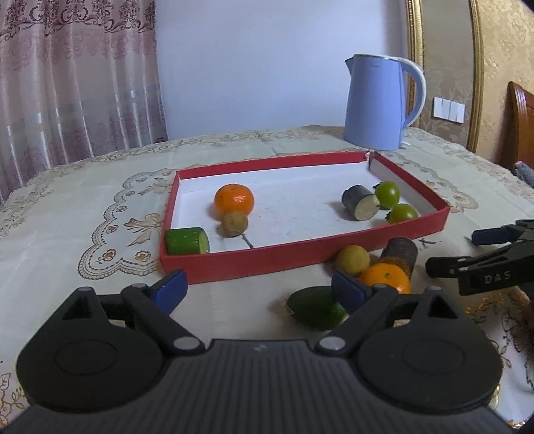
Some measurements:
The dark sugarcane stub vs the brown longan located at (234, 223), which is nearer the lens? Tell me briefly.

That's the dark sugarcane stub.

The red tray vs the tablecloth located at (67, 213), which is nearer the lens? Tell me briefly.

That's the red tray.

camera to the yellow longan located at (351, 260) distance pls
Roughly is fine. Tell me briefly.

Somewhere near 189 millimeters.

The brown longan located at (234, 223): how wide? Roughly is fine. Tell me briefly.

Close to 28 millimeters.

